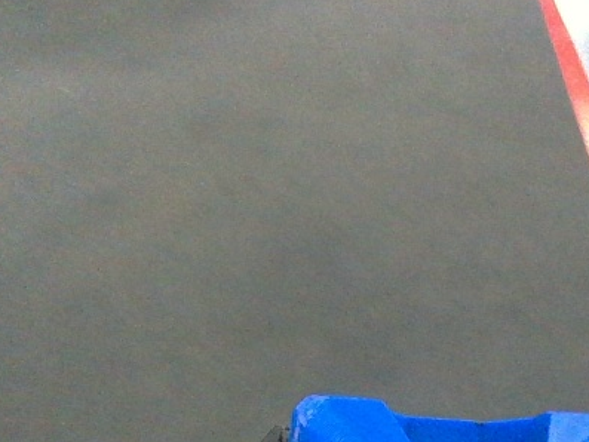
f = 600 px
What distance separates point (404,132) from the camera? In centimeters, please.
Approx. 67.6 centimetres
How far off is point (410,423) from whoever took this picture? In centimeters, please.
Approx. 8.1 centimetres
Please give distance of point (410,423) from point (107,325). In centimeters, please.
Approx. 43.8 centimetres
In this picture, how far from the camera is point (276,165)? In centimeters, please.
Approx. 64.5 centimetres
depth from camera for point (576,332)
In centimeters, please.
Approx. 41.8 centimetres
